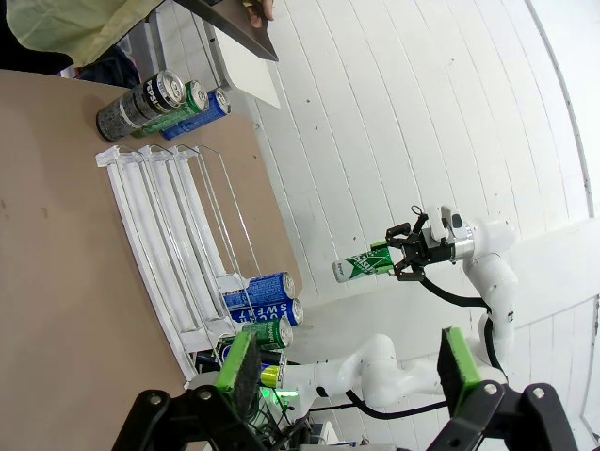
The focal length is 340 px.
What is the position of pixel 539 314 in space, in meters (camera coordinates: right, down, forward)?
(1.563, 0.563, 1.786)

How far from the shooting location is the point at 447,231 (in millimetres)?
656

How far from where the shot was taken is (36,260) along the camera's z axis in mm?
297

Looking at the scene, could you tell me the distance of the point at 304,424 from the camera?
110.1 cm

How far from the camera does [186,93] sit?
0.468 m

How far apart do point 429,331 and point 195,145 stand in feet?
5.794

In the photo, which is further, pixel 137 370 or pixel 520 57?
pixel 520 57

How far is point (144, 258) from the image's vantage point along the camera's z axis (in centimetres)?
46.1

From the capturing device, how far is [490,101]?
1673 mm

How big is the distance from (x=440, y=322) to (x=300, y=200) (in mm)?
1129

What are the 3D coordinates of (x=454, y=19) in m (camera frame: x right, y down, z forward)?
(0.894, -1.221, 1.604)

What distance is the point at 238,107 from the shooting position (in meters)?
2.013

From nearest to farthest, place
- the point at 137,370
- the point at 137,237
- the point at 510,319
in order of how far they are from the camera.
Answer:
1. the point at 137,370
2. the point at 137,237
3. the point at 510,319

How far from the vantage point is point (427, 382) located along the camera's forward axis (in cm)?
86.4

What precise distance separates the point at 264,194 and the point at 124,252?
0.612m

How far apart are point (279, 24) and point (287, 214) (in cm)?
119.3

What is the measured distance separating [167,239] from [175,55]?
198.1 centimetres

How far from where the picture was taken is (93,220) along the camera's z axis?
39.8cm

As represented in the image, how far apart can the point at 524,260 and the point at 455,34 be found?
1.422m

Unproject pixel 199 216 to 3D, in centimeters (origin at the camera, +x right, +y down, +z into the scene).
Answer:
(-19.5, -1.8, 63.9)

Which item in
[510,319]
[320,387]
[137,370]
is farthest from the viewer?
[320,387]

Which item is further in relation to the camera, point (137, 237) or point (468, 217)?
point (468, 217)

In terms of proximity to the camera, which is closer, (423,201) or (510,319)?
(510,319)
